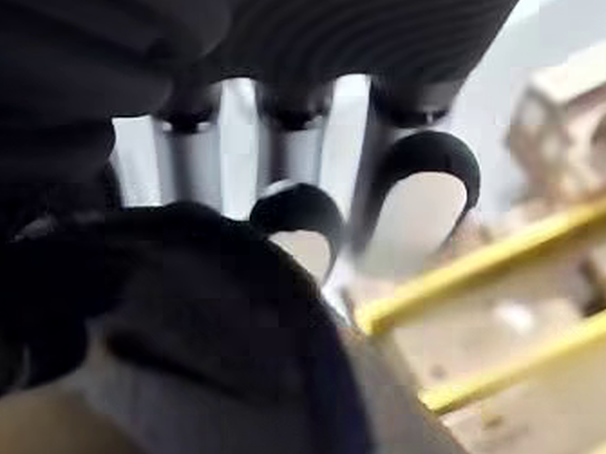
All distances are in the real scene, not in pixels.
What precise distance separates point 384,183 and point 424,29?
3.5cm

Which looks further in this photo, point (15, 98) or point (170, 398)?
point (170, 398)

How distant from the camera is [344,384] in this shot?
0.252ft

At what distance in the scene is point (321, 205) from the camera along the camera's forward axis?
0.133 metres

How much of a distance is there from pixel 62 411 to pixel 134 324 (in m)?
0.018

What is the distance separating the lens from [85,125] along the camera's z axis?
0.066 meters

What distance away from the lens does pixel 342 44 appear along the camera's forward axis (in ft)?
0.292

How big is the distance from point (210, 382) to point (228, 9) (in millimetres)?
50

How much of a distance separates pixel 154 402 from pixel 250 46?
2.22 inches

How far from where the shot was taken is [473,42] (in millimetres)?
95

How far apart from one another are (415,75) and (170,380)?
6.5 centimetres

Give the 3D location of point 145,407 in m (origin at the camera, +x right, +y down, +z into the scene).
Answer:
(-0.023, 0.027, 0.076)

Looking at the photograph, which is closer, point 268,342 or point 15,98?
point 15,98

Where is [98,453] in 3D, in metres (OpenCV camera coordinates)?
(-0.030, 0.033, 0.074)

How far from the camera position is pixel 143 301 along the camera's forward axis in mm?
82

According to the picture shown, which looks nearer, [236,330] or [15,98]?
[15,98]

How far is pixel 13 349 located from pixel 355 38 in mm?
69

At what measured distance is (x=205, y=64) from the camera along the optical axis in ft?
0.309

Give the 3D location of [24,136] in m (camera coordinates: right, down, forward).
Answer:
(-0.031, -0.010, 0.058)

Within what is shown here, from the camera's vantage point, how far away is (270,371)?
0.255ft

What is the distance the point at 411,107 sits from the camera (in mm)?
109
